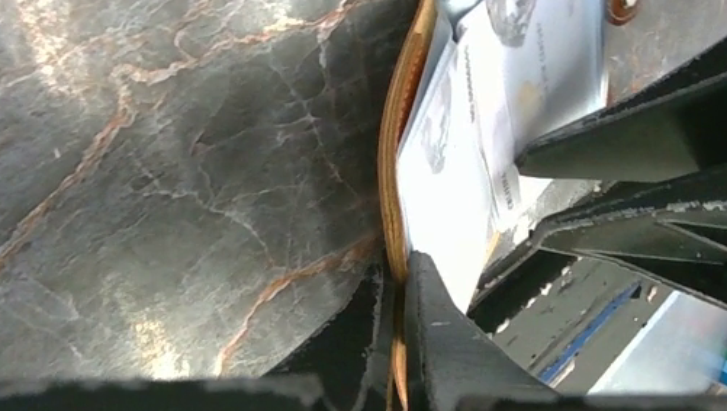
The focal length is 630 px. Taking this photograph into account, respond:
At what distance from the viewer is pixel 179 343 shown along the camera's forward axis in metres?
0.148

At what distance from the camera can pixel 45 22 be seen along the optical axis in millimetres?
106

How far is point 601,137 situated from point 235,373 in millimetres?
129

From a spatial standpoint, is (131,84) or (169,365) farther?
(169,365)

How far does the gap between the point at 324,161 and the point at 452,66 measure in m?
0.042

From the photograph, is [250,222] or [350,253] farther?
[350,253]

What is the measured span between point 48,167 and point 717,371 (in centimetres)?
77.7

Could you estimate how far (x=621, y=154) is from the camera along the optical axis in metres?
0.201

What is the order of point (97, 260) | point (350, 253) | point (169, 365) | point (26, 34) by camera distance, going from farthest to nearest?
point (350, 253), point (169, 365), point (97, 260), point (26, 34)

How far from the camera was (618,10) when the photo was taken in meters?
0.218

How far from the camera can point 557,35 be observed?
19.3 centimetres

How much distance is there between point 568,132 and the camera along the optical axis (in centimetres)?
19.5

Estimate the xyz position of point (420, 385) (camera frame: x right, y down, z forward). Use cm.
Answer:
(0.7, 2.1, 7.5)

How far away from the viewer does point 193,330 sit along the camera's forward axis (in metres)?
0.150

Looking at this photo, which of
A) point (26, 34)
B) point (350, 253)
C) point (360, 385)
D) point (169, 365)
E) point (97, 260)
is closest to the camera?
point (360, 385)

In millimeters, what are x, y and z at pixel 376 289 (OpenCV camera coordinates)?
(3, 15, 116)

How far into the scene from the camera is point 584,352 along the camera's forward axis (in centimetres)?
33.7

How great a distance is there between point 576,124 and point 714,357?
59.9 centimetres

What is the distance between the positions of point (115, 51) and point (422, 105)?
0.246 ft

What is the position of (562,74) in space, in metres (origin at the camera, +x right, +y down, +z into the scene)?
(0.066, -0.044, 0.204)

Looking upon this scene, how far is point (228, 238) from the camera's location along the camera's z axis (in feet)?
0.485

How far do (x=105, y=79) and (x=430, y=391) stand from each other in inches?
3.24
